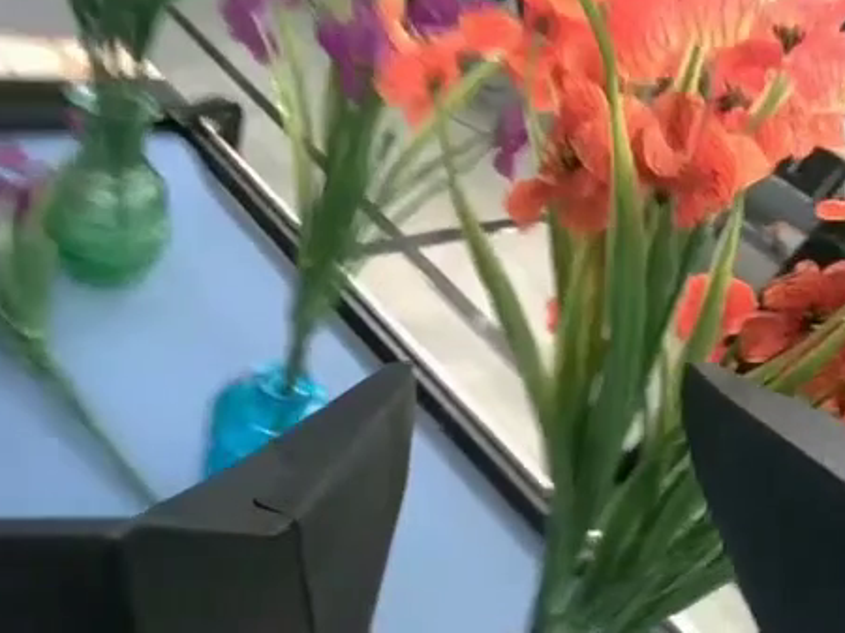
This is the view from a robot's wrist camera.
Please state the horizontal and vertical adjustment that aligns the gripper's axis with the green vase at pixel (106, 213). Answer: Left 271 mm / down 36 mm.
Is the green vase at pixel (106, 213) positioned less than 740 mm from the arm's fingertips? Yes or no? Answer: Yes.
